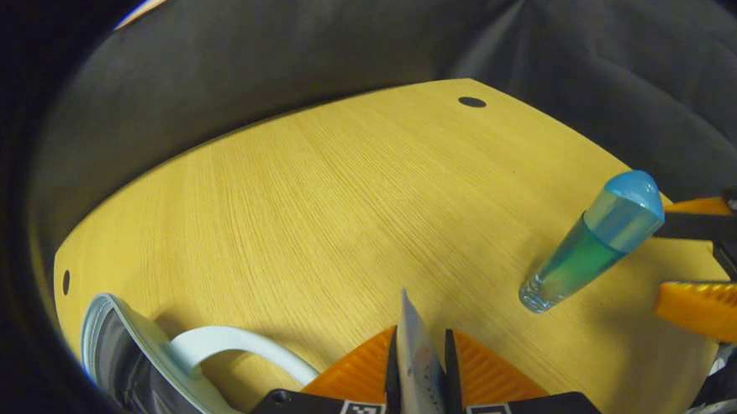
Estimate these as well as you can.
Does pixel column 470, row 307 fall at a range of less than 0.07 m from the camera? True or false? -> False
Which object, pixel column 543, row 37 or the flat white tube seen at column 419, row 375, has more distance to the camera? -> Pixel column 543, row 37
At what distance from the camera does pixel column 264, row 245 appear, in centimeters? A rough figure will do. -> 23 cm
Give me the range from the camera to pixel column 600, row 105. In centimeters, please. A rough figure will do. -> 39 cm
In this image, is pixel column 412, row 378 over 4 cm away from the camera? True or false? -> True
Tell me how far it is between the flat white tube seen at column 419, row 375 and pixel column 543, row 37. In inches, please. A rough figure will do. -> 25 in
